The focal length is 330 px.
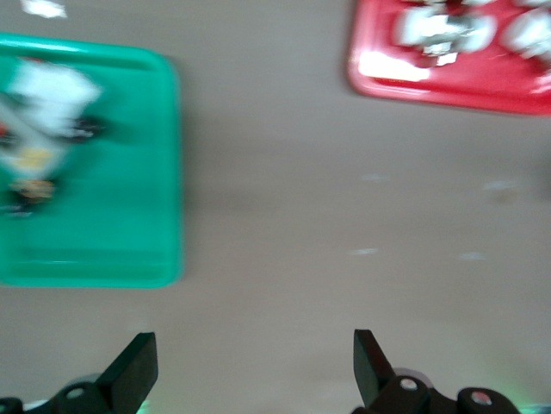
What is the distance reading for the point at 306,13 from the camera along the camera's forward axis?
41.7 centimetres

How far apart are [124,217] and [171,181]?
10.6 centimetres

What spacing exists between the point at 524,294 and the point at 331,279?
378 mm

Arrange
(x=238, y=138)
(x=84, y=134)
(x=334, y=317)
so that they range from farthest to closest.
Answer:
(x=334, y=317) → (x=238, y=138) → (x=84, y=134)

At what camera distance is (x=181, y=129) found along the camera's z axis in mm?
453

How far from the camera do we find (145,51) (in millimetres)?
392

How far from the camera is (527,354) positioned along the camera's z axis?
68.1cm

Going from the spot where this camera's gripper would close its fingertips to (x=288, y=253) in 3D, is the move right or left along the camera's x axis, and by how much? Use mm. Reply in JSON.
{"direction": "right", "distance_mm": 28}

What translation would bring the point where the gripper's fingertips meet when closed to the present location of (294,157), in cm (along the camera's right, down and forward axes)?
(3.4, -13.9, 31.9)

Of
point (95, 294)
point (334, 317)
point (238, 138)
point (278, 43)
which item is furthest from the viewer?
point (334, 317)

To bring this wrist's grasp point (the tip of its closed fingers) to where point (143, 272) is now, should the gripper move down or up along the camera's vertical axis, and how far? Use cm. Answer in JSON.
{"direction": "down", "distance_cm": 3.4}

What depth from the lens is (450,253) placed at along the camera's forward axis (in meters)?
0.571

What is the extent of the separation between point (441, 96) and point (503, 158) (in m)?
0.158

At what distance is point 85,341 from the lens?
565 mm

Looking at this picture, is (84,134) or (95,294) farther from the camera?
(95,294)

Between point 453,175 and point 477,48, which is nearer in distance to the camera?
point 477,48

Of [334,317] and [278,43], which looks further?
[334,317]

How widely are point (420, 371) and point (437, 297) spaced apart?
0.180 metres

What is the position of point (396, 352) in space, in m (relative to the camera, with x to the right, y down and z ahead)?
(0.229, 0.274, 0.643)

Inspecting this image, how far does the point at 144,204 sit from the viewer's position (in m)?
0.486

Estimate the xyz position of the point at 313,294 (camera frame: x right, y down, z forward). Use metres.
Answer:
(0.061, 0.144, 0.575)

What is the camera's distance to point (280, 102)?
45.3cm

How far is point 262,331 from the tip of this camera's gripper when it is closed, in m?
0.455

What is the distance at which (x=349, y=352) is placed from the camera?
631 mm

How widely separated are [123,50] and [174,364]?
513 millimetres

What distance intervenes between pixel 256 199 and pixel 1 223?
0.358 metres

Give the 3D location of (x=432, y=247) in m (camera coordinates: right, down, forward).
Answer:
(0.262, 0.063, 0.564)
